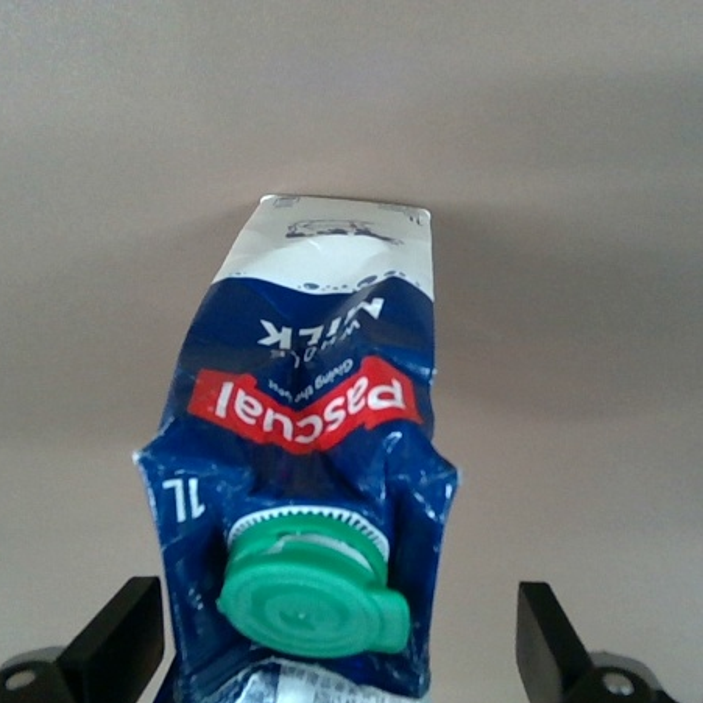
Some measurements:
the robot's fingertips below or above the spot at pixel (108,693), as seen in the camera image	Above
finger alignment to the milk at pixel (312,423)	Left: 5 mm, up: 54 mm
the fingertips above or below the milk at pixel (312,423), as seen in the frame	Below
